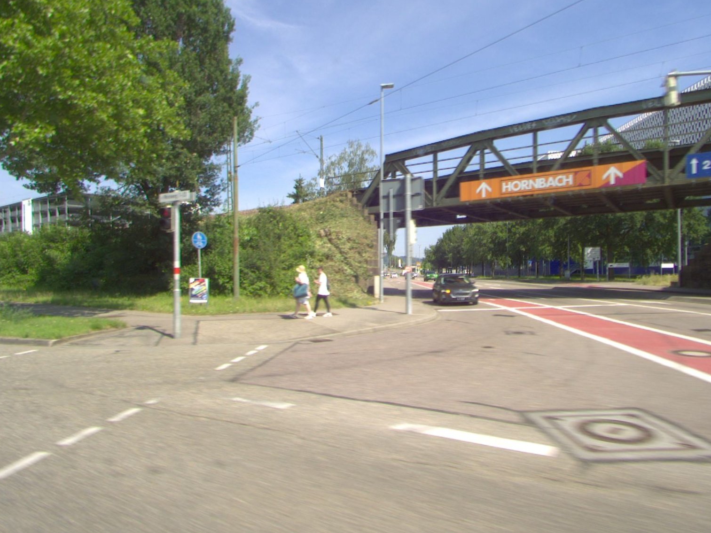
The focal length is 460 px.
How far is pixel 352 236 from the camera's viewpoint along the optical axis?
26.1 metres

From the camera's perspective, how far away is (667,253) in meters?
49.9

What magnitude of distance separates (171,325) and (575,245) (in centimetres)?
6274

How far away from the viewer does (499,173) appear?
25213 millimetres

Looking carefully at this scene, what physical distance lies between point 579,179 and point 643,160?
2.75m

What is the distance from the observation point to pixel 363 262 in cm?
2481

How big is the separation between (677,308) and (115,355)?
17.9 m

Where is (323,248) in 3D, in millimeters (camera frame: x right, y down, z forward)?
(-1729, -972, 25404)

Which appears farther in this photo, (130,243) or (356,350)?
(130,243)

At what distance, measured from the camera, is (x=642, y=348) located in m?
8.58

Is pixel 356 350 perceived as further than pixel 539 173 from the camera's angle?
No

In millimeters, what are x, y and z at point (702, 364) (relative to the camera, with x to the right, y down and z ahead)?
(5518, 1499, 7080)

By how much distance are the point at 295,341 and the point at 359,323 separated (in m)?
2.73

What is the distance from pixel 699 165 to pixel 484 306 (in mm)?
10766

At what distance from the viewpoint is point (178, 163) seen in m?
22.8

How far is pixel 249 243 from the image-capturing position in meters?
24.7

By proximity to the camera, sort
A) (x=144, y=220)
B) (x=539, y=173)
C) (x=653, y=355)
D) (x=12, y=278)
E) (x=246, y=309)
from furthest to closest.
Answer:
(x=12, y=278), (x=144, y=220), (x=539, y=173), (x=246, y=309), (x=653, y=355)

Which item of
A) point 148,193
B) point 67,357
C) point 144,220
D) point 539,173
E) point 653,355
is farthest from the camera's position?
point 148,193

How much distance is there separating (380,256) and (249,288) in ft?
29.7

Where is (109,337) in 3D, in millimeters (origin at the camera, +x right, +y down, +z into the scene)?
(-5859, 1632, 11283)

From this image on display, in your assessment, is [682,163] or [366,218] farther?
[366,218]

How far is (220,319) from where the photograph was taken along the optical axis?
14.4 metres

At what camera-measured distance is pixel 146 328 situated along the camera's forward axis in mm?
12836
